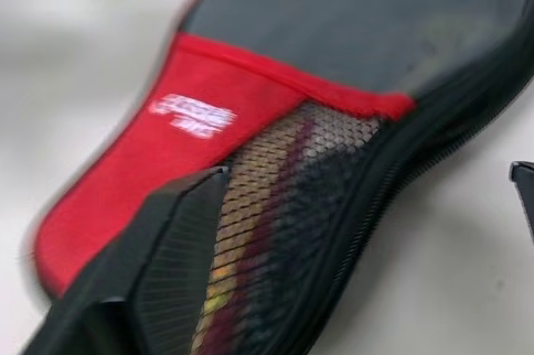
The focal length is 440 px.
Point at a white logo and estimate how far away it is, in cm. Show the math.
Position in the image: (200, 119)
Endpoints: (186, 131), (196, 100)
Size in pixels = √((196 − 186)² + (131 − 100)²) = 33 px
Real size ≈ 1.4 cm
Distance = focal length × real size / size in pixels = 440 × 1.4 / 33 = 18.7 cm
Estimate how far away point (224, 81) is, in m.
0.180
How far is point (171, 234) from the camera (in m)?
0.071
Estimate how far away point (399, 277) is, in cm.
14.7
